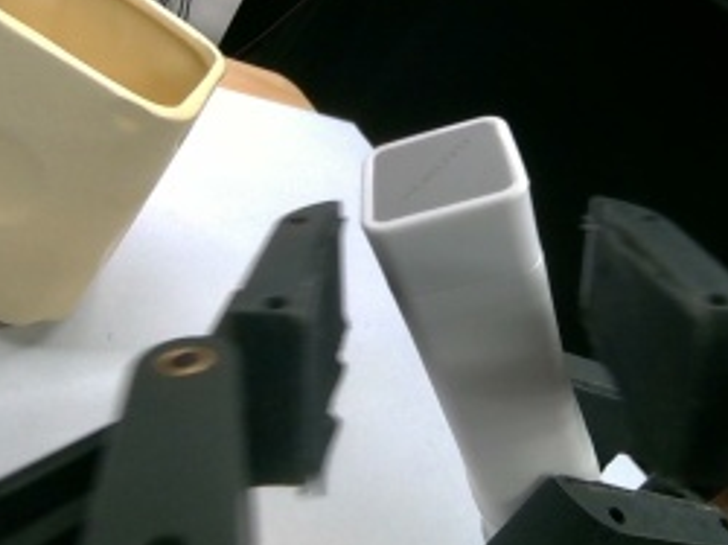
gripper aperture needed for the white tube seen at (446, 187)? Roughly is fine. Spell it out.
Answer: Two centimetres
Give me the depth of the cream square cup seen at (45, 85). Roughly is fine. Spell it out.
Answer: Eighteen centimetres
